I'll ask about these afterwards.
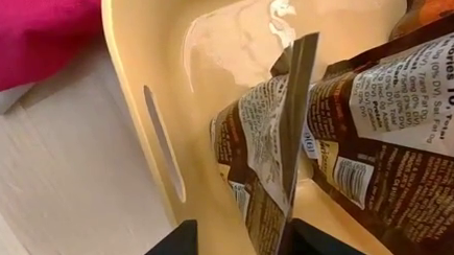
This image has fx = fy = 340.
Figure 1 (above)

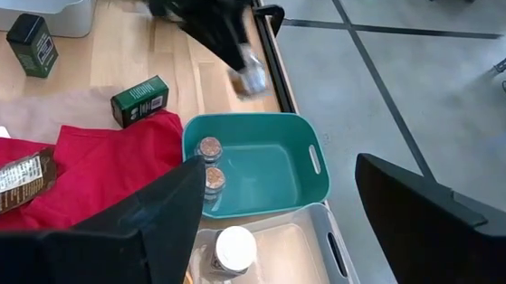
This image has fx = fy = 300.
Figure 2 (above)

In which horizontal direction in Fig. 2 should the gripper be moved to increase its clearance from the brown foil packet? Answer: right
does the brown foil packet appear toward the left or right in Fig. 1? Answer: right
